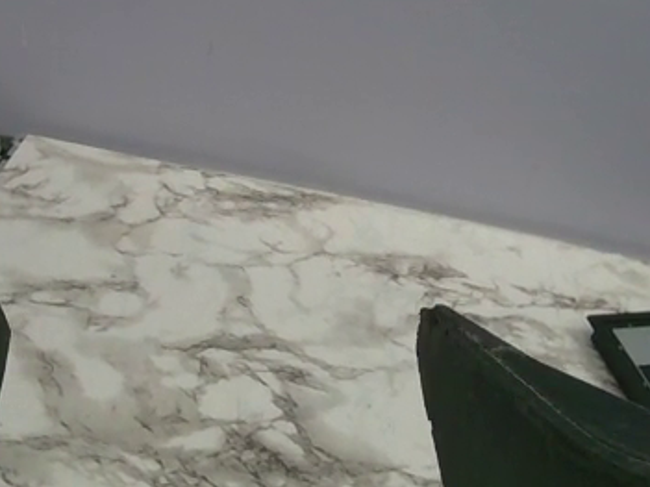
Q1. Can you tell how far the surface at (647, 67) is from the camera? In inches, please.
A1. Approx. 23.9 in

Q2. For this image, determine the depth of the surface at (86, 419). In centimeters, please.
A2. Approx. 48.3 cm

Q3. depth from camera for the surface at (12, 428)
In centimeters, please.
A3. Approx. 46.6 cm

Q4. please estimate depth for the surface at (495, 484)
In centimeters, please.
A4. Approx. 11.1 cm

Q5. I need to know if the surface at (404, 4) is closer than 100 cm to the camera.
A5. Yes

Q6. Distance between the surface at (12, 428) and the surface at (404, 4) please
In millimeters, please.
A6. Approx. 435 mm

